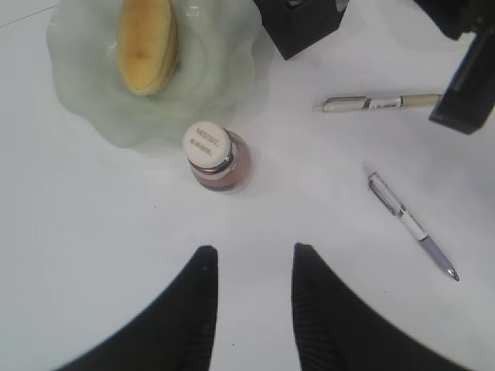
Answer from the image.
sideways alignment to the plate located at x=92, y=100 (centimetres; use signs: + is left) = 16.7
forward gap from fingertips along the gripper's pointing direction to the plate located at x=92, y=100 (centimetres) = 29.9
